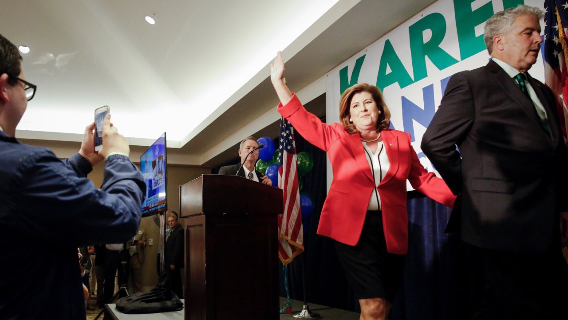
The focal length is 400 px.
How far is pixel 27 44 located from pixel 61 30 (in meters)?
0.59

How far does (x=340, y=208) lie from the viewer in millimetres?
1814

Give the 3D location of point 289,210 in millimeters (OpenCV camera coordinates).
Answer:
(51, 472, 3701)

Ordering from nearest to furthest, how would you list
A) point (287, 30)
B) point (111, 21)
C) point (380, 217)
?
point (380, 217) → point (287, 30) → point (111, 21)

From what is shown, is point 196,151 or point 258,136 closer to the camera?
point 258,136

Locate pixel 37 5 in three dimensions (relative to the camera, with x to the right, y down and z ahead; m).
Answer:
(-3.35, -2.10, 5.41)

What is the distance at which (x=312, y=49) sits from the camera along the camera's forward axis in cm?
412

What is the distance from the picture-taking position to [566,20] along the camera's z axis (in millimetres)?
1839

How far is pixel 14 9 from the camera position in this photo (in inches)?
211

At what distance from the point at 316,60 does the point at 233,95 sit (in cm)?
180

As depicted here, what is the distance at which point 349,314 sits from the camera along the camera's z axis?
329 centimetres

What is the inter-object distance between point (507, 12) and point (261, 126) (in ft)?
16.2

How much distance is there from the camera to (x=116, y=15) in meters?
5.47

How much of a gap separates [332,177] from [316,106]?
150 centimetres

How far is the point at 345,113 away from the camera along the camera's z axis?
2.10 m

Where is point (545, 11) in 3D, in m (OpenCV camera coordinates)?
(1.39, -0.78, 2.11)

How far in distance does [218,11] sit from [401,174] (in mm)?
3565

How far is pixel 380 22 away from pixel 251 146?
5.23 feet

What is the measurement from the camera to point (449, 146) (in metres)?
1.40

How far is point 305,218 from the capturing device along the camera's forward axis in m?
4.14

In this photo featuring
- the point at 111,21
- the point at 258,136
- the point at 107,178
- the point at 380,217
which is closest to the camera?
the point at 107,178

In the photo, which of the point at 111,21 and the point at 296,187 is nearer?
the point at 296,187

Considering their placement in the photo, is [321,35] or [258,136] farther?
[258,136]
